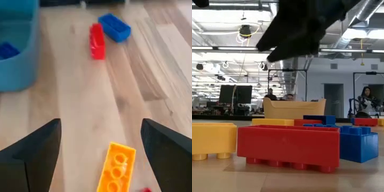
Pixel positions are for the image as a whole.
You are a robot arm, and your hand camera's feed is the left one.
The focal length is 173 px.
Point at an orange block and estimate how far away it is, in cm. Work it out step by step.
Position in the image: (116, 165)
Endpoints: (103, 166), (132, 173)
Size in pixels = sqrt((132 - 103)**2 + (173 - 166)**2) = 30 px
Real size ~ 3.3 cm
Depth = focal length * real size / size in pixels = 173 * 3.3 / 30 = 19.0 cm
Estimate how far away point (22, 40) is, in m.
0.343
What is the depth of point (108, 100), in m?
0.268
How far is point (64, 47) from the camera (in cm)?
33.5
